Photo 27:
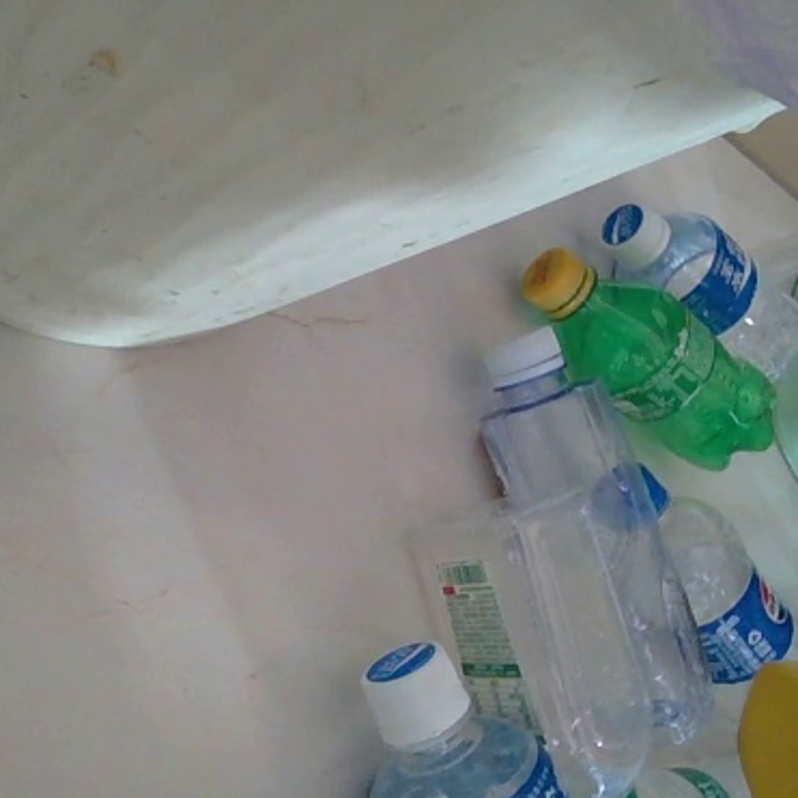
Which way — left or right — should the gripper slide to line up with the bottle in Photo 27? right
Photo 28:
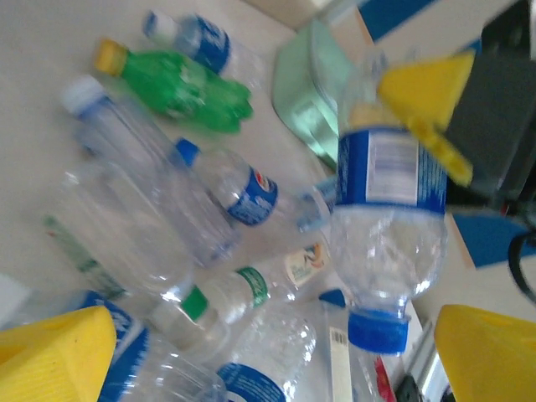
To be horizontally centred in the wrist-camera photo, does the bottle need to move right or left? right
